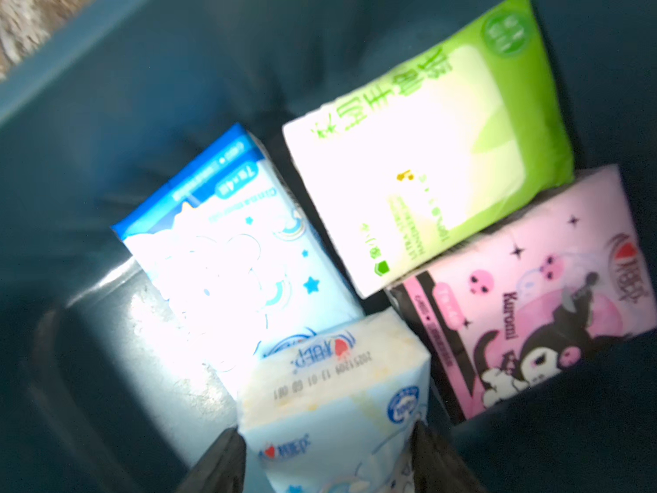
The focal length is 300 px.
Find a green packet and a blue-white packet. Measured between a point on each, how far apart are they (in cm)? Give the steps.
Green packet: pixel (432, 150), depth ≈ 8.0 cm
Blue-white packet: pixel (221, 240), depth ≈ 9.1 cm
Offset in the image plane ≈ 6.5 cm
Depth offset = 9.1 − 8.0 = 1.1 cm
Distance = √(offset in the image plane² + depth offset²) = √(6.5² + 1.1²) = 6.6 cm
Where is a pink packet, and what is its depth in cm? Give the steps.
Pixel: (517, 305)
Opposite edges: (501, 227), (571, 366)
Size in the image = √((571 − 501)² + (366 − 227)²) = 156 px
Real size ≈ 4.8 cm
Depth = focal length × real size / size in the image = 300 × 4.8 / 156 = 9.2 cm
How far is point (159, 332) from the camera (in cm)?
12.5
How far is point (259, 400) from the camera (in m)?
0.09
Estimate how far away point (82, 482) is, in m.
0.12
